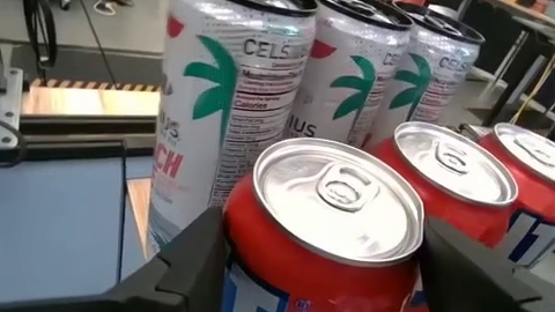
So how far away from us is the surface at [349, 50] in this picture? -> Roughly 15.8 centimeters
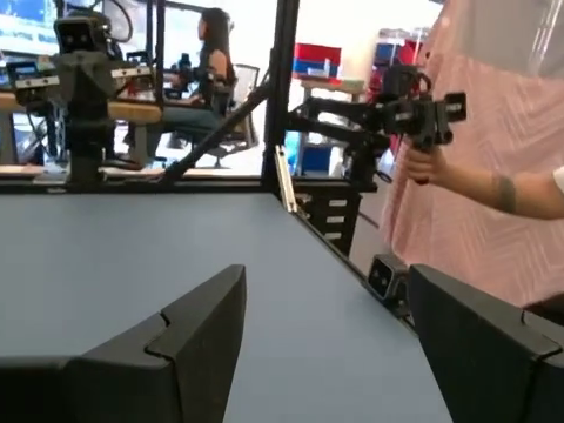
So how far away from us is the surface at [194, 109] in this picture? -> Roughly 225.0 centimeters
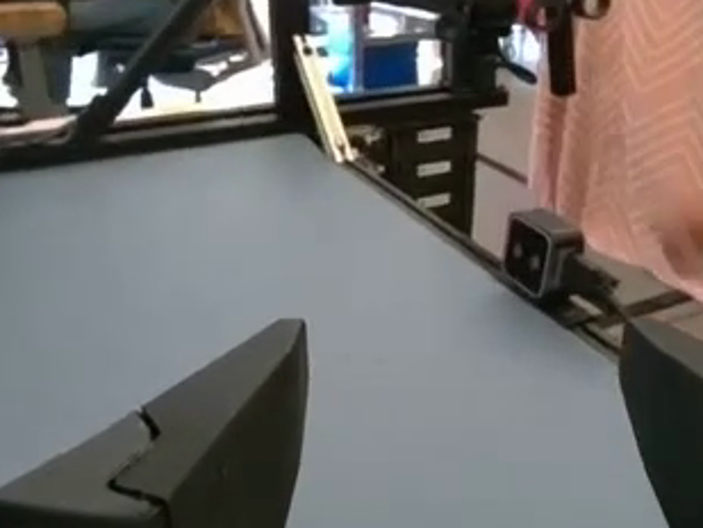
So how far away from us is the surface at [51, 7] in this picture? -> Roughly 197.8 centimeters
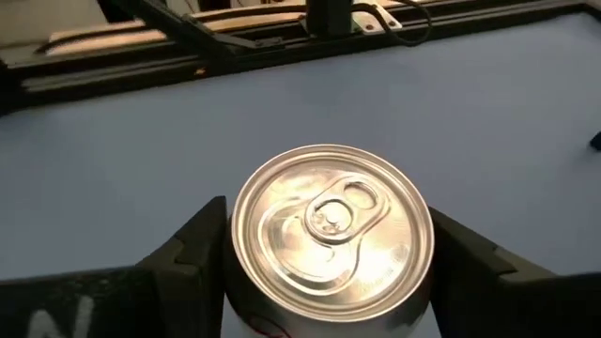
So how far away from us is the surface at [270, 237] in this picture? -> Roughly 7.9 centimeters
